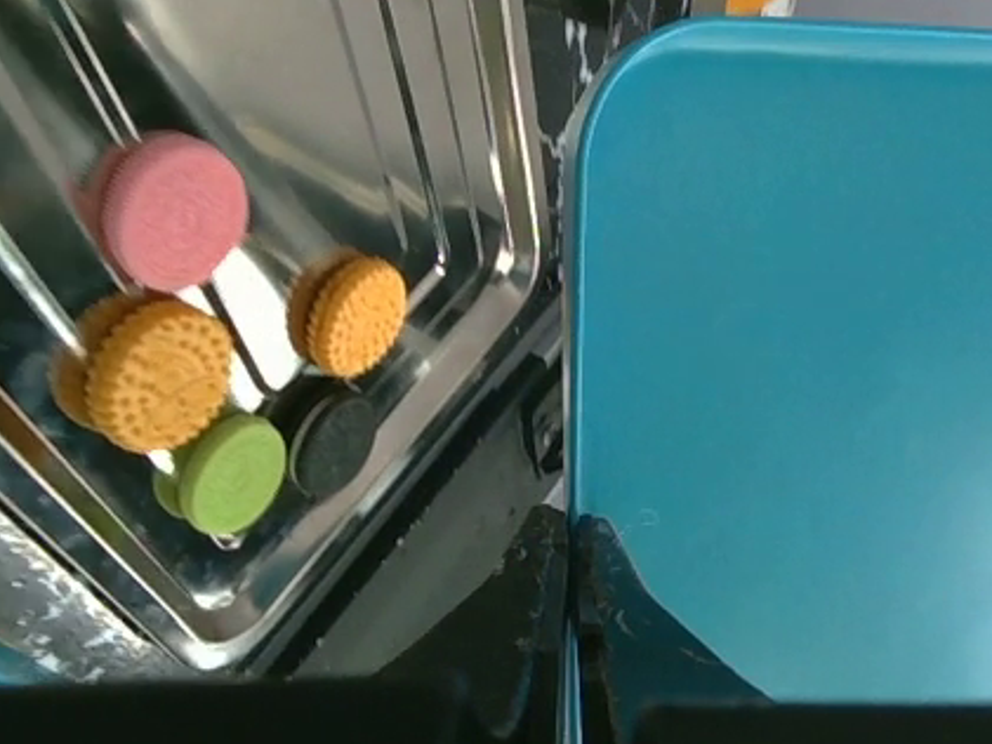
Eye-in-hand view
With columns numbered from the right edge, is the column shift that would bring the pink cookie at column 173, row 217 to the centre negative or positive?
Answer: Negative
Moving sideways at a steady speed, the orange cookie at column 156, row 382 would exit the picture quickest by heading which way, right or left?
Answer: Left
